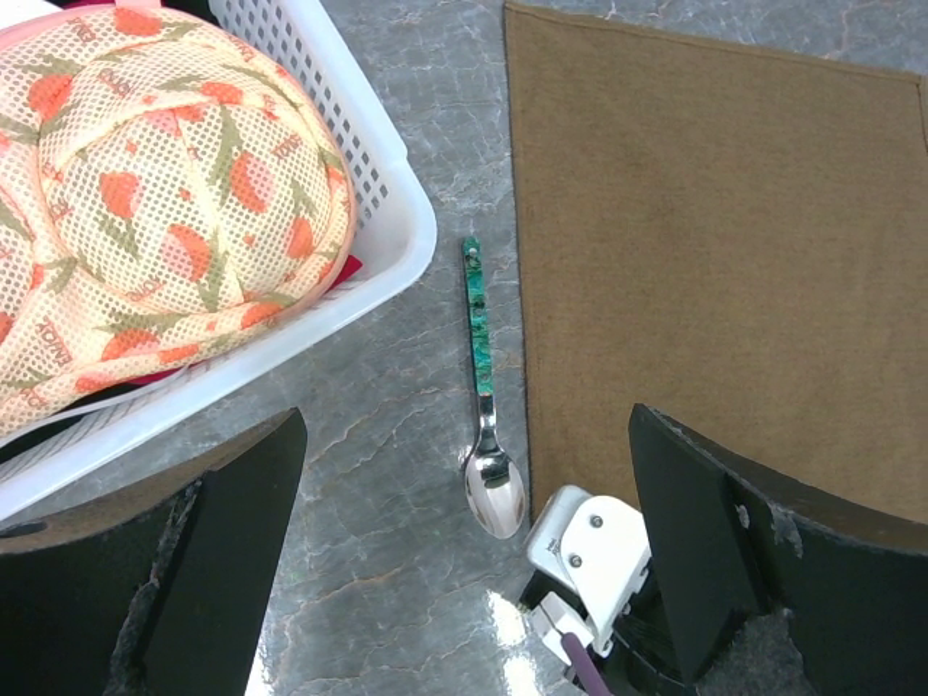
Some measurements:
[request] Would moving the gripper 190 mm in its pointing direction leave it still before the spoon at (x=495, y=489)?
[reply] no
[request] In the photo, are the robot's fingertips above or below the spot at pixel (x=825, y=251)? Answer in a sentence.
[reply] The robot's fingertips appear below the spot at pixel (x=825, y=251) in the photo.
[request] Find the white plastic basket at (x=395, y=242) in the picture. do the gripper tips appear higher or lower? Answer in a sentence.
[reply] The gripper tips are lower in the picture.
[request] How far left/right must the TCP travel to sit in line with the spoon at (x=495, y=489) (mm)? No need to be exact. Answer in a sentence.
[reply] For the fingers to line up with the spoon at (x=495, y=489), the hand should shift 17 mm to the right.
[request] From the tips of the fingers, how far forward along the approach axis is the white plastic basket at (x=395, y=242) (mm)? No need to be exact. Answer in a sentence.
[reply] The forward distance from the fingertips along the gripper's pointing direction to the white plastic basket at (x=395, y=242) is 170 mm.
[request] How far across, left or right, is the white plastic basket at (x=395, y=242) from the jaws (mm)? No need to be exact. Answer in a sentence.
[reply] Laterally, the white plastic basket at (x=395, y=242) lies away from the gripper tips by 41 mm to the left.
